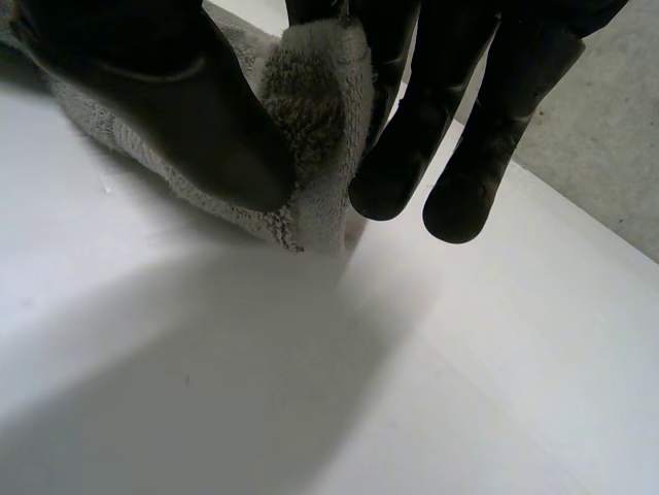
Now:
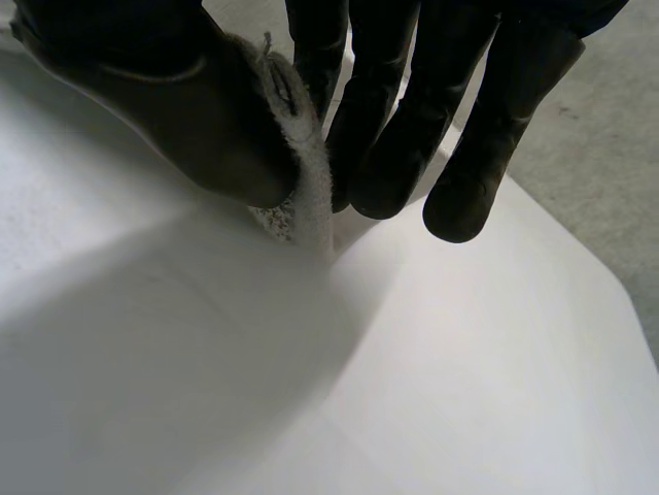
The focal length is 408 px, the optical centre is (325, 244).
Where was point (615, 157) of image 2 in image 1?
out of view
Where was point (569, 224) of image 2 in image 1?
out of view
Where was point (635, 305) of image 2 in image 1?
out of view
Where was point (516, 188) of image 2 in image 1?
[641, 256]
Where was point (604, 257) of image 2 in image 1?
out of view
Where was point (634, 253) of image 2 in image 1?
out of view
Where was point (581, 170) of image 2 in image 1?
out of view
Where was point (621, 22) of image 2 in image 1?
out of view
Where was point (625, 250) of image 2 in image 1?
out of view
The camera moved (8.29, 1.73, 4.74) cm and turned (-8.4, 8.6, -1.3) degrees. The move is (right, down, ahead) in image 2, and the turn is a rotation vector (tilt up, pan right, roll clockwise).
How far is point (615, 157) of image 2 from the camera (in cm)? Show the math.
In image 1: out of view, so can't triangulate
Depth: about 52.7 cm
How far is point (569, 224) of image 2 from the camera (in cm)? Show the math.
In image 1: out of view, so can't triangulate
Depth: about 58.2 cm
